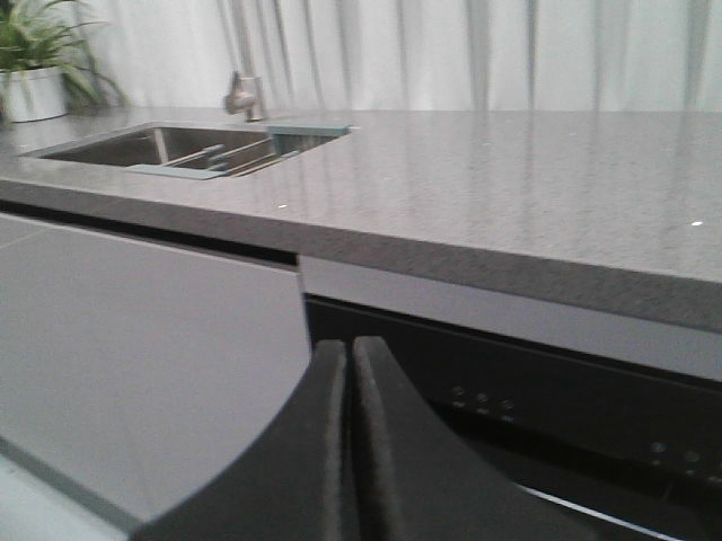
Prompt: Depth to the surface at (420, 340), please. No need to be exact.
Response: 23 inches

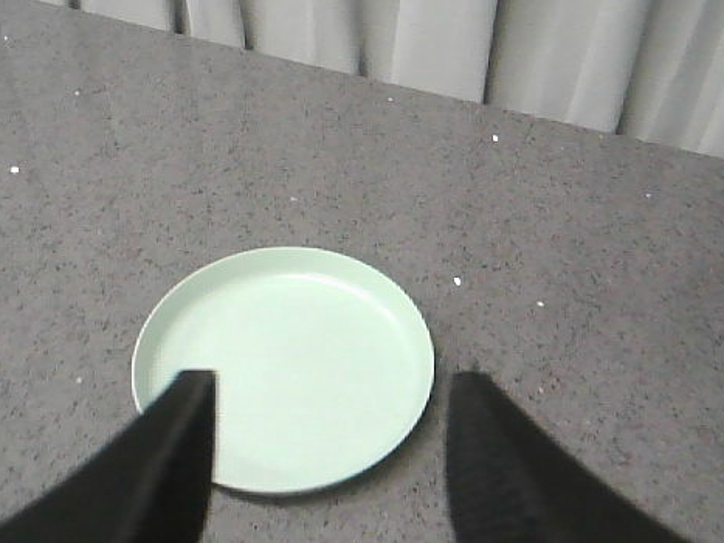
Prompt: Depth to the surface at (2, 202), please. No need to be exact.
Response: 23 inches

